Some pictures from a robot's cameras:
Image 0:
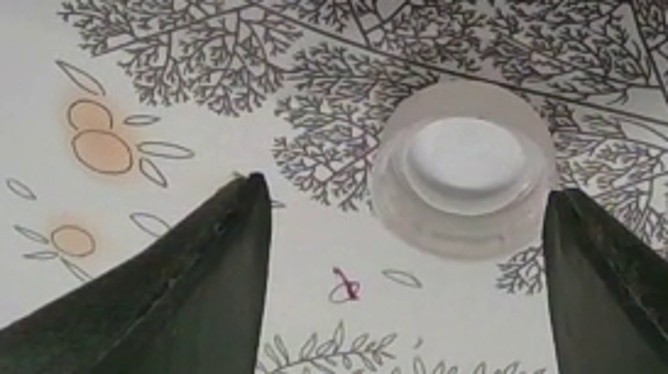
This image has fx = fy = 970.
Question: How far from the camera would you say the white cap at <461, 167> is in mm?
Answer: 159 mm

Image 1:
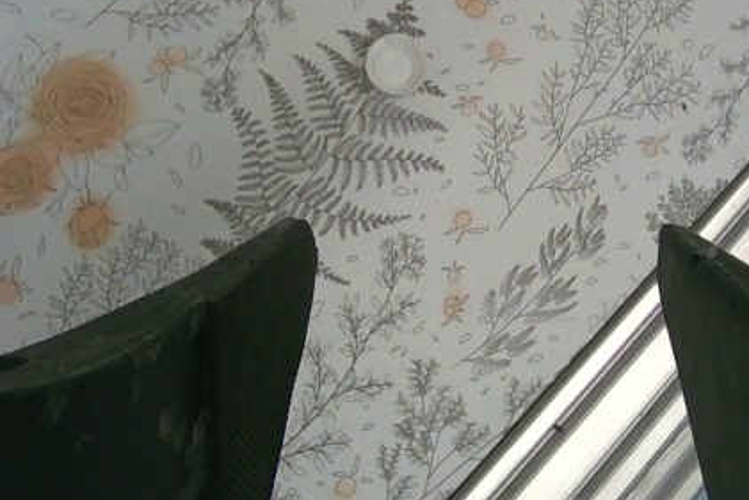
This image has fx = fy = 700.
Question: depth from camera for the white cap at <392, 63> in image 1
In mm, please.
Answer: 346 mm

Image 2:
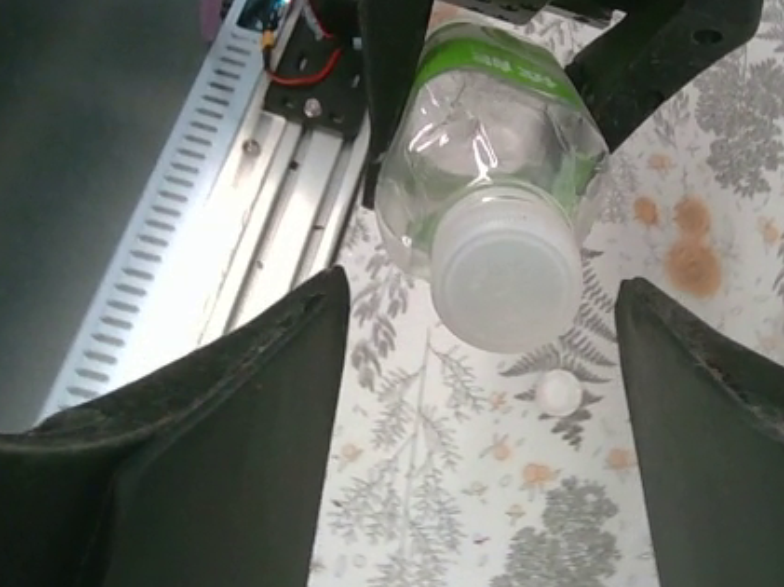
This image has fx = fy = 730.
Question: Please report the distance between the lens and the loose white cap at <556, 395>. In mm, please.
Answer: 494 mm

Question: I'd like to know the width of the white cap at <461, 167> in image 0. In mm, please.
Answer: 31 mm

